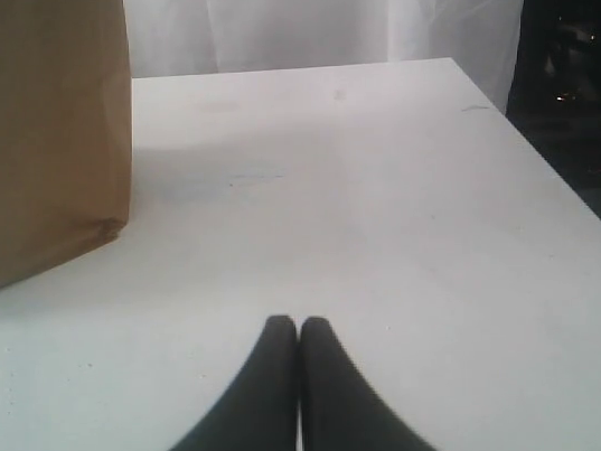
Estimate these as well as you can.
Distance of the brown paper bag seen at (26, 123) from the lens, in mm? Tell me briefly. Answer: Roughly 341 millimetres.
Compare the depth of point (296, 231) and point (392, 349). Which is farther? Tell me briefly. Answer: My answer is point (296, 231).
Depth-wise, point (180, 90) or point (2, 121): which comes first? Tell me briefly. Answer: Point (2, 121) is closest.
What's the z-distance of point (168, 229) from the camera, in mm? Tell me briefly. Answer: About 429 millimetres.
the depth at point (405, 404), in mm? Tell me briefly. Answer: 300 millimetres, roughly.
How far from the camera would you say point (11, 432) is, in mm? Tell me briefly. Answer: That's 291 millimetres.
